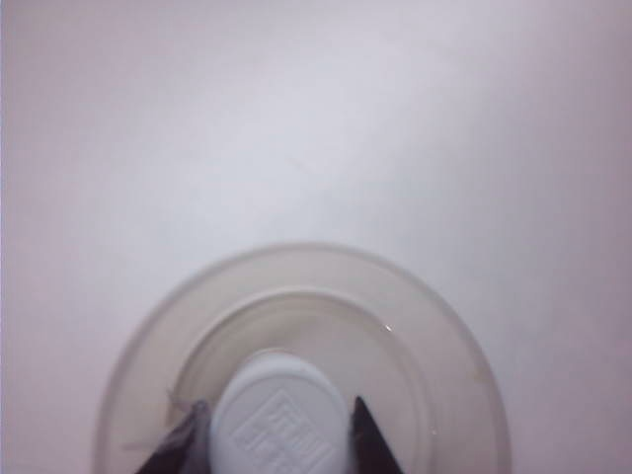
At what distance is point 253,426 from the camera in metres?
0.096

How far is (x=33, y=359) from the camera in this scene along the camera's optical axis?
0.235 metres

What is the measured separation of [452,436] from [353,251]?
11.3 centimetres

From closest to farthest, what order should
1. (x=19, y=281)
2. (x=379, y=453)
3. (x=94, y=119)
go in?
(x=379, y=453), (x=19, y=281), (x=94, y=119)

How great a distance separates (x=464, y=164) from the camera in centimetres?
28.5

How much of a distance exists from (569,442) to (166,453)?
0.779ft

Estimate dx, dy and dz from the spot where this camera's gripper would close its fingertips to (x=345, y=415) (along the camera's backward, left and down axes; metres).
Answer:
(-0.004, -0.014, 0.001)

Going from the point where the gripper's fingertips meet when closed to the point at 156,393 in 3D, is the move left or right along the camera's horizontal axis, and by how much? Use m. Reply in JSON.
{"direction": "left", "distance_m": 0.078}

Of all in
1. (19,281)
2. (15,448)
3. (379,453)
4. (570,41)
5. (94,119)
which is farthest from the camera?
(570,41)

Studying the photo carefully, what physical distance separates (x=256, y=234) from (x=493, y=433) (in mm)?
169

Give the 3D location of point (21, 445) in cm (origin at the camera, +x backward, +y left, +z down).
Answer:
(-22.3, 15.2, 10.4)

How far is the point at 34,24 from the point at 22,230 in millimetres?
140

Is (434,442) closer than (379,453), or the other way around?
(379,453)

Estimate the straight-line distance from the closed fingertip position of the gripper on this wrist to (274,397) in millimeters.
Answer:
5

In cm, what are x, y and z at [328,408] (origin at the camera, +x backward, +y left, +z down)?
(-9.9, -0.1, 3.8)

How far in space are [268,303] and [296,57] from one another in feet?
0.537

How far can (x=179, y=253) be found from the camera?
25.6 cm

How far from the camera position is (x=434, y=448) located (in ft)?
0.775

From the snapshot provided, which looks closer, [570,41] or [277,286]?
[277,286]

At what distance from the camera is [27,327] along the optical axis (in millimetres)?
239

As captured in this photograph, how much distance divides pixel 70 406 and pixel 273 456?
184mm

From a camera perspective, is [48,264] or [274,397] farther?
[48,264]

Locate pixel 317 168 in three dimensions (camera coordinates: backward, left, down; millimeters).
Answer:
(-277, 4, -43)

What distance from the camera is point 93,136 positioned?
0.271 meters

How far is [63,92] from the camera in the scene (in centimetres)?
27.8

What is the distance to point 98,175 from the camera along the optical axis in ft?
0.871

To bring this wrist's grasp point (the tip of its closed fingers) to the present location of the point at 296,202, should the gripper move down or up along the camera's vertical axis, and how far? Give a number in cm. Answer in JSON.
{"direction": "up", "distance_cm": 5.9}
